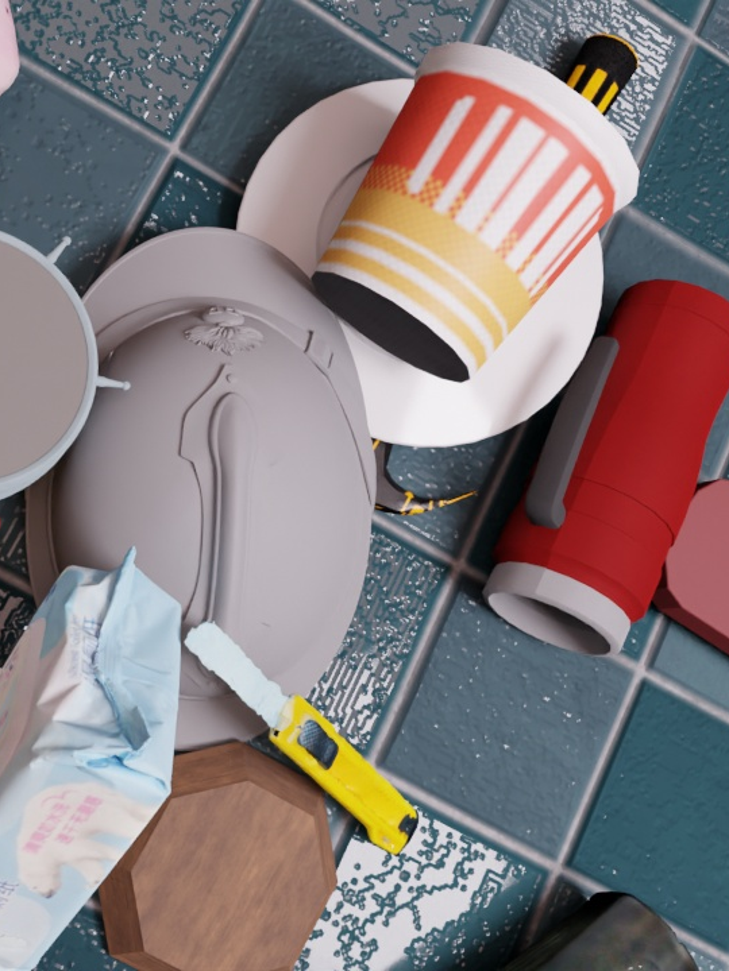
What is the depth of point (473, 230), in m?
0.551
